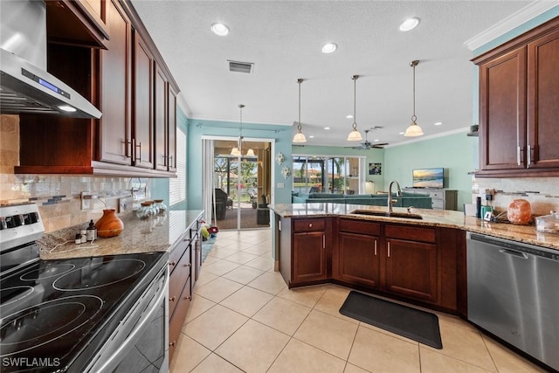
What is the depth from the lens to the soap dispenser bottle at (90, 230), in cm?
153.0
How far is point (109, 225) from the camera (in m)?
1.640
